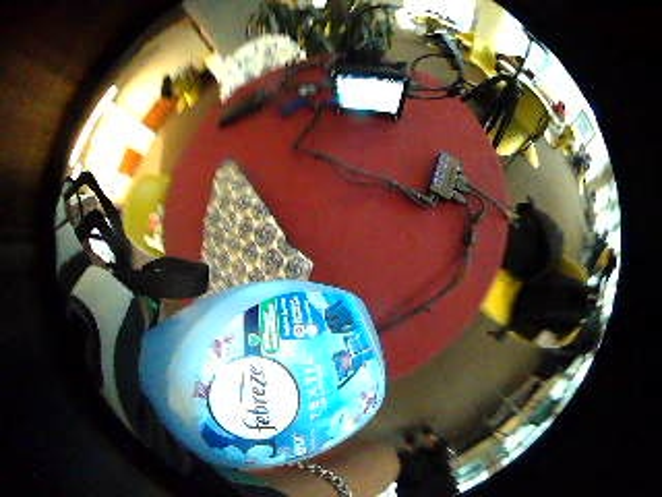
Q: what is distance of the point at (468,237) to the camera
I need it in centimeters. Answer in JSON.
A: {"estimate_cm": 19.4}
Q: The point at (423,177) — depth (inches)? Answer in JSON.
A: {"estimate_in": 8.3}
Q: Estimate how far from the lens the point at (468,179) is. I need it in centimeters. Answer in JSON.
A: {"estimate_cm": 19.6}
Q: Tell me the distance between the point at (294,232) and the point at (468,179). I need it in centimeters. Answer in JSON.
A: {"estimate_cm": 30.0}
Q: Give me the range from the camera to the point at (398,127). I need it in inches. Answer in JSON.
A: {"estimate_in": 8.6}
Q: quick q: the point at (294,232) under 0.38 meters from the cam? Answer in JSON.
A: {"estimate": true}
